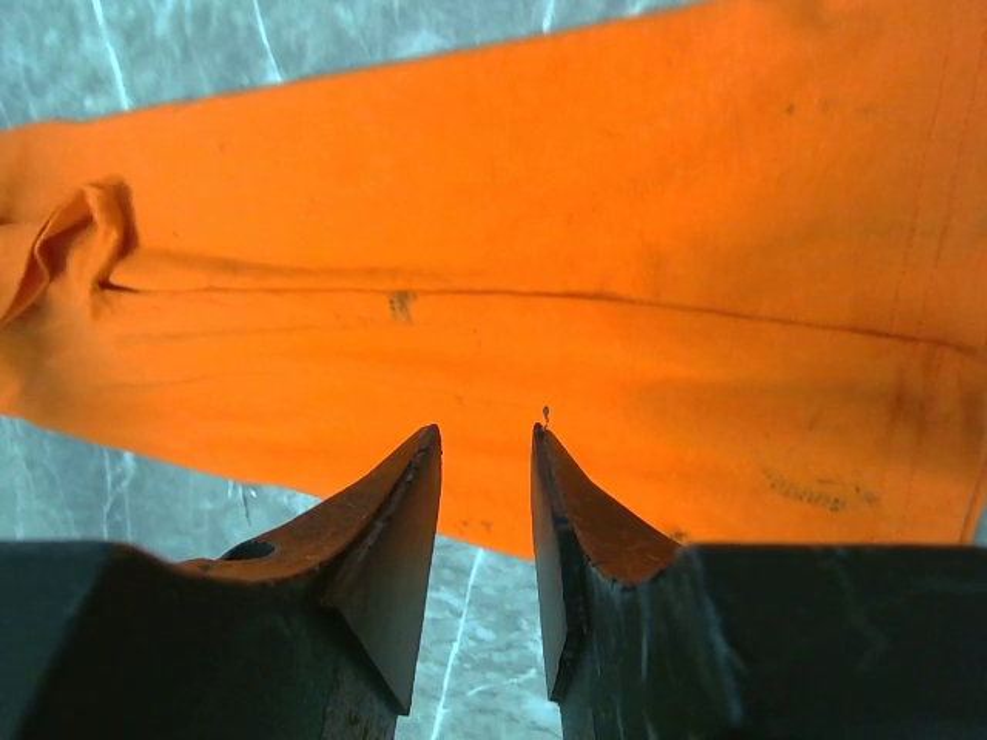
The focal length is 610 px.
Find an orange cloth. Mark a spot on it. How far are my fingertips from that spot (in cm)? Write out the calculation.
Where the fingertips would meet: pixel (483, 442), depth ≈ 14.9 cm
Orange cloth: pixel (690, 230), depth ≈ 18.4 cm
Forward = object depth − fingertip depth = 18.4 − 14.9 = 3.5 cm
Right of the fingertips ≈ 6.1 cm
Down from the fingertips ≈ -6.0 cm
Straight-line distance = √(forward² + right² + down²) = √(3.5² + 6.1² + (-6.0)²) = 9.2 cm
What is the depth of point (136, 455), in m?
0.384
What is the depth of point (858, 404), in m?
0.170
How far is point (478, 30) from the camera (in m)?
0.207
